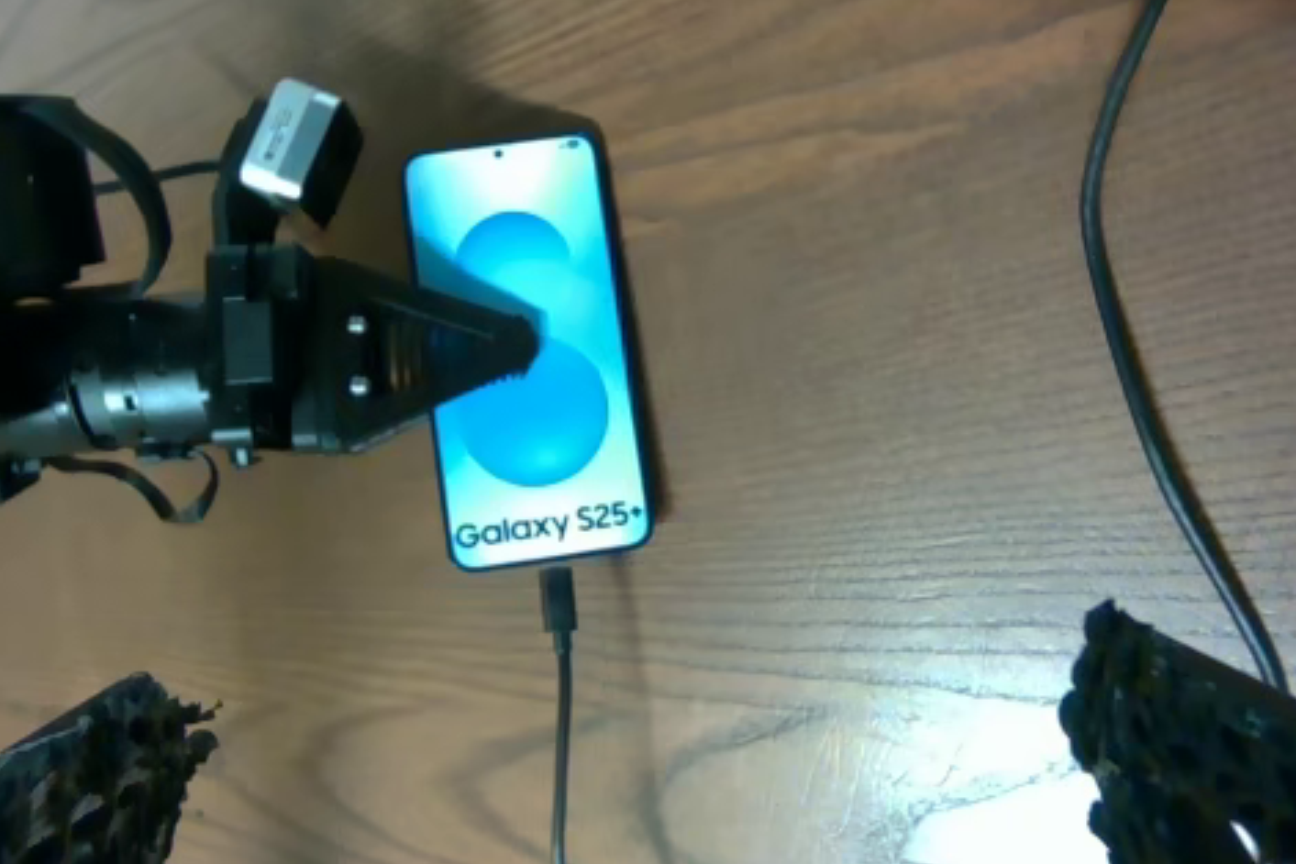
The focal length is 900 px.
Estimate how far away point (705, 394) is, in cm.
32.3
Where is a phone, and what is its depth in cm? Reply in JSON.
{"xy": [540, 460], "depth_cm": 33.6}
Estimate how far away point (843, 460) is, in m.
0.30
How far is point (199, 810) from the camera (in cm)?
53.2
